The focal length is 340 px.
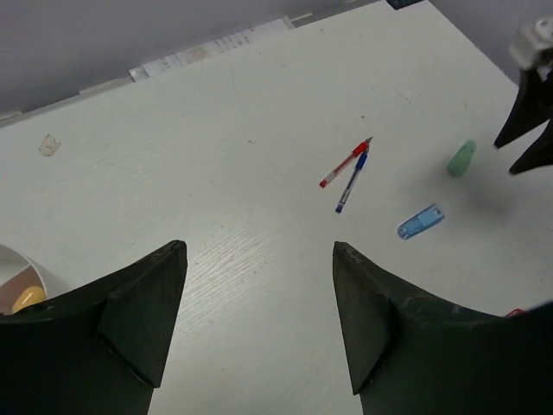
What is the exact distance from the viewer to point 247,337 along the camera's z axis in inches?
15.60

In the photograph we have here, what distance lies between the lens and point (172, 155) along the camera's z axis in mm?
469

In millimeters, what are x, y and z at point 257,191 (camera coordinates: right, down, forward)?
(-17, -27, 475)

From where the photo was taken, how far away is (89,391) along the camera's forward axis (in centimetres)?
7.4

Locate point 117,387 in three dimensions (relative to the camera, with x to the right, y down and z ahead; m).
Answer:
(-0.039, 0.045, 0.085)

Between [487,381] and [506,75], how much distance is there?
34.44 inches

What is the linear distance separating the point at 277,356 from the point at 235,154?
276 millimetres

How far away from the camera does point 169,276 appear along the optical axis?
0.126m

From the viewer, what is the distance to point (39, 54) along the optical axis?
41.9 cm

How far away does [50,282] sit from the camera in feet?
1.083

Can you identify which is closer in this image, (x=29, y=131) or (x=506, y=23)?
(x=29, y=131)

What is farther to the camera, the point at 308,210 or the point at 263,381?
the point at 308,210

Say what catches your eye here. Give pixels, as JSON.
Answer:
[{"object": "white bowl", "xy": [24, 262]}]

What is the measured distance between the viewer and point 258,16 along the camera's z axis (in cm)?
60.3

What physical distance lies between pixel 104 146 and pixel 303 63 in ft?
1.182

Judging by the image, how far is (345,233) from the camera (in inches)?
18.84

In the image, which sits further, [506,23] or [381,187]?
[506,23]

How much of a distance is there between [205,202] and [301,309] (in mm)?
185
